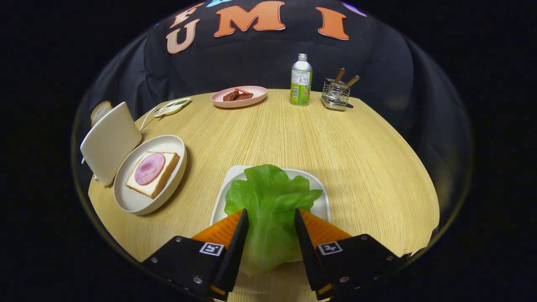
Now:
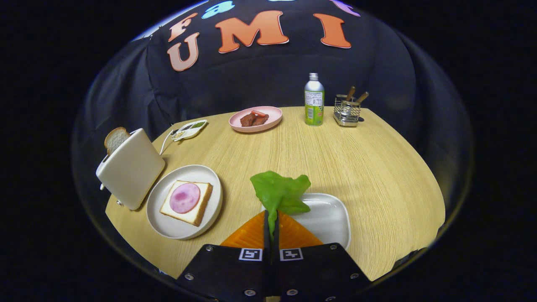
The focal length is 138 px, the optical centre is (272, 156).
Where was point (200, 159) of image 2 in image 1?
[175, 132]
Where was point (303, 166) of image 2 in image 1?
[280, 140]
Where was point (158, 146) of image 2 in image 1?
[139, 122]
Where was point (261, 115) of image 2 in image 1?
[246, 93]
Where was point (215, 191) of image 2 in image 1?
[179, 162]
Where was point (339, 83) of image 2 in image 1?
[332, 71]
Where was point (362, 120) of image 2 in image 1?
[351, 106]
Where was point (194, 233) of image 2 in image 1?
[148, 206]
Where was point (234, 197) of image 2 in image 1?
[199, 168]
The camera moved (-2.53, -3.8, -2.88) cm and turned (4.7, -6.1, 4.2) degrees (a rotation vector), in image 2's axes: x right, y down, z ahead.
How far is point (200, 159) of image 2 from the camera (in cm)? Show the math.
In image 1: (175, 132)
Lens distortion: too large to triangulate
Estimated depth ~ 35.9 cm
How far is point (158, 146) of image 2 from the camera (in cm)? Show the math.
In image 1: (139, 122)
Lens distortion: too large to triangulate
Estimated depth ~ 48.5 cm
